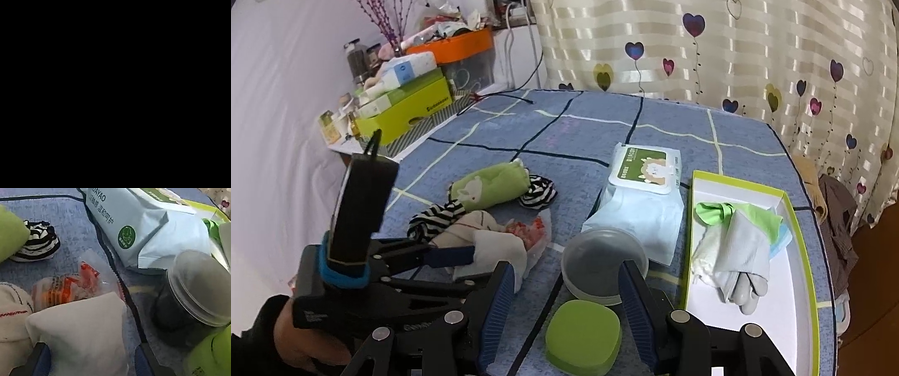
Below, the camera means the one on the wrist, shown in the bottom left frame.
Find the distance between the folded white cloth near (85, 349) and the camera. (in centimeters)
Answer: Close to 10.1 cm.
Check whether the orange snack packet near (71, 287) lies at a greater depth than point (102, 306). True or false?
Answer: true
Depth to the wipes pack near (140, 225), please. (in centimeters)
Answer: Roughly 19.8 cm from the viewpoint.
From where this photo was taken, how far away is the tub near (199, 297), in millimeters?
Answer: It's about 148 mm away.
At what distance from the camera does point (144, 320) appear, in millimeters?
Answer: Its depth is about 187 mm.
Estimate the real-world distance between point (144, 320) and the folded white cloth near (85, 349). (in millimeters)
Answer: It's about 95 mm.
